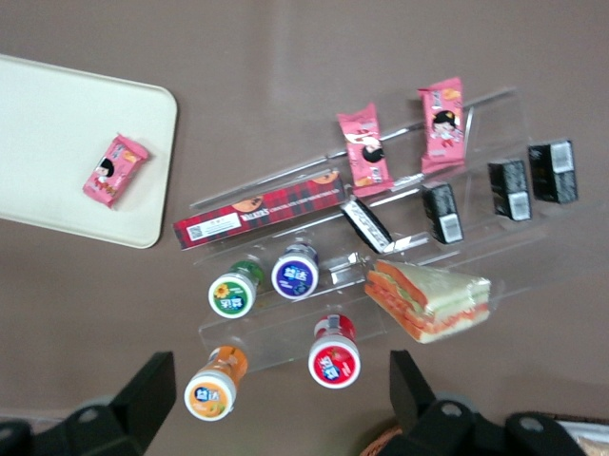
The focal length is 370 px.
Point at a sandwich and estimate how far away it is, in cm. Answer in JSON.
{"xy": [434, 303], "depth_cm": 34.7}
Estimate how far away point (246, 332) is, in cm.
63.8
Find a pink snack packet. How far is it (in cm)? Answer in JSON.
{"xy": [360, 128], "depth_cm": 50.7}
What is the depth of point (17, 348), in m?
0.676
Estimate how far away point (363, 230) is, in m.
0.453
